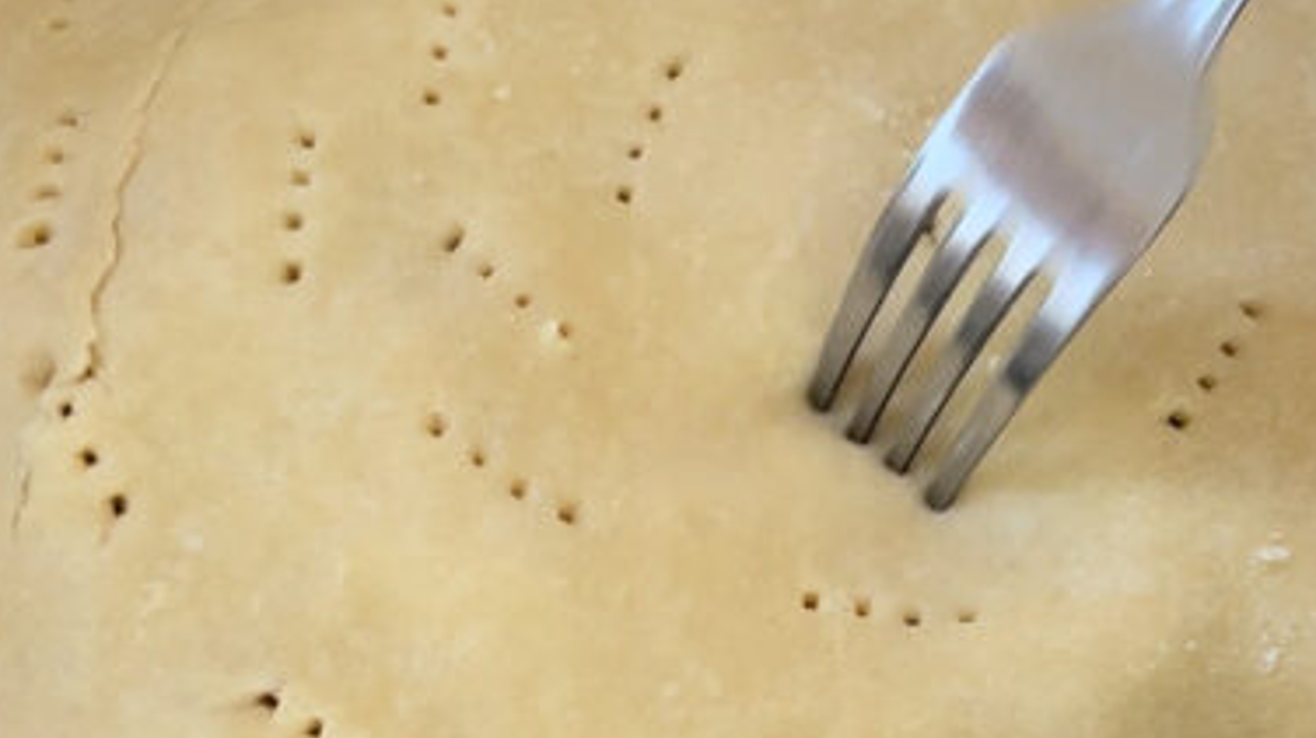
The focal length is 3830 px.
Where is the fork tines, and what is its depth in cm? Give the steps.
Position in the image: (922, 309)
Edge pixels: (929, 505), (971, 176)
Apparent size = sqrt((971 - 929)^2 + (505 - 176)^2) = 332 px
True size: about 3.6 cm
Depth = focal length * true size / apparent size = 3830 * 3.6 / 332 = 41.5 cm
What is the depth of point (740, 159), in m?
0.438
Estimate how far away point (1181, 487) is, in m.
0.424
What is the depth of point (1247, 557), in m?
0.422
